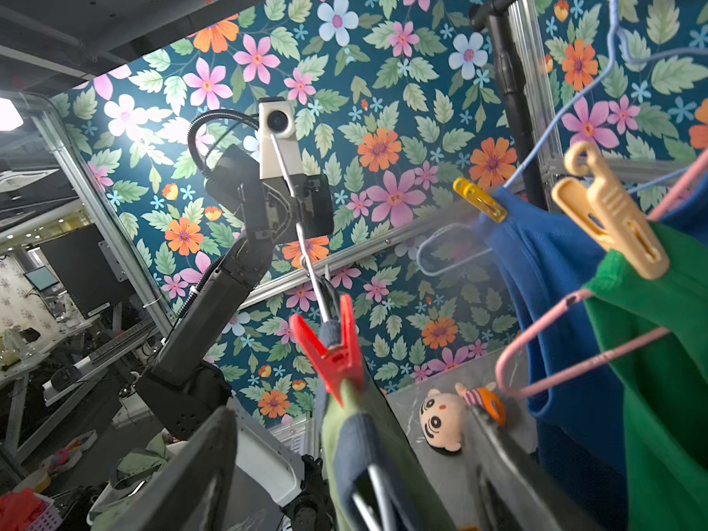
Query: Assuming the small yellow clothespin @ <480, 201> and the pale yellow plastic clothespin @ <601, 208> were identical in real size, which would cover fewer pixels, the small yellow clothespin @ <480, 201> or the pale yellow plastic clothespin @ <601, 208>?
Result: the small yellow clothespin
Query: Judging sizes from this photo as if everything were the same distance away, would you underestimate or overestimate the size of the pale yellow plastic clothespin @ <601, 208> relative to the small yellow clothespin @ <480, 201>?
Result: overestimate
Query: To approach the small yellow clothespin @ <480, 201> from its side facing away from the gripper, should you come in from the left or right, in the camera's view?
Result: right
